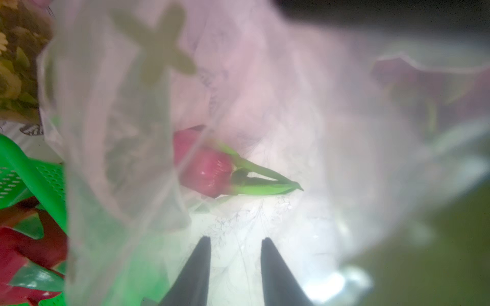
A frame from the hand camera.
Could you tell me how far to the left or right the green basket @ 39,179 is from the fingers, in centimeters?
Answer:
left by 20.7
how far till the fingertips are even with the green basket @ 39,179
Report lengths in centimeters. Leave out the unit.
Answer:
8.5
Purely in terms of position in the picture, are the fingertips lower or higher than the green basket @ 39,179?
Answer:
lower
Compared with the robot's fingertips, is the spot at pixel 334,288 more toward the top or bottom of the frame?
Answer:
bottom
